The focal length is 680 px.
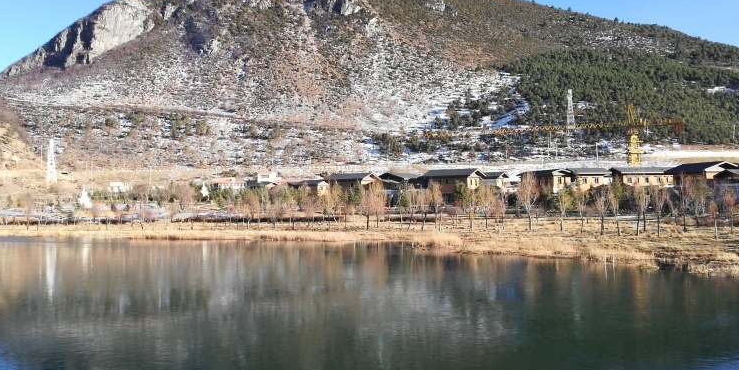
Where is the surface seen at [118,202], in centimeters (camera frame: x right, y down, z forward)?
(-2640, 185, 7033)

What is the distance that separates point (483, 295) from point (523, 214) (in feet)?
111

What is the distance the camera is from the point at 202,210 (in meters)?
69.1

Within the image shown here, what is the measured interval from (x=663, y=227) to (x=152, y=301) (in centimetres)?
3354

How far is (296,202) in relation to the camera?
68745 mm

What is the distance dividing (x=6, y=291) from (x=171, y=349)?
1333 centimetres

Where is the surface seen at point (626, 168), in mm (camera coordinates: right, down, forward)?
(26618, -1736, 72470)

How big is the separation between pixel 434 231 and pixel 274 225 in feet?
50.7

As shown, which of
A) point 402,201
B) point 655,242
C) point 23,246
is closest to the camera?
point 655,242

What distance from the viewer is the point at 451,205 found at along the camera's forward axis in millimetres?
67586

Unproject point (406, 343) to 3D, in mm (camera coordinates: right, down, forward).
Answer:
(1052, 4572, 19880)

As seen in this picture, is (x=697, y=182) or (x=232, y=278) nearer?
(x=232, y=278)

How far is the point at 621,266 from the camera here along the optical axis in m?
34.4

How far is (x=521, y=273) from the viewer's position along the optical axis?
109ft

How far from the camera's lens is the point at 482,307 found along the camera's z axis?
25.0 metres

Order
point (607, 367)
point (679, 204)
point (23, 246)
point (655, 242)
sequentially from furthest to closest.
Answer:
point (679, 204) → point (23, 246) → point (655, 242) → point (607, 367)

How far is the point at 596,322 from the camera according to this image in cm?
2256

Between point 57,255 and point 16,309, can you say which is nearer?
point 16,309

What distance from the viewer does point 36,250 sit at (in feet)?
145

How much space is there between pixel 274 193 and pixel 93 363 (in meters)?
51.8

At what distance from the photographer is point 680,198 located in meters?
56.1

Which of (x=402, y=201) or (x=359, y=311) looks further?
(x=402, y=201)

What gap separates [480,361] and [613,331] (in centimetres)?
562
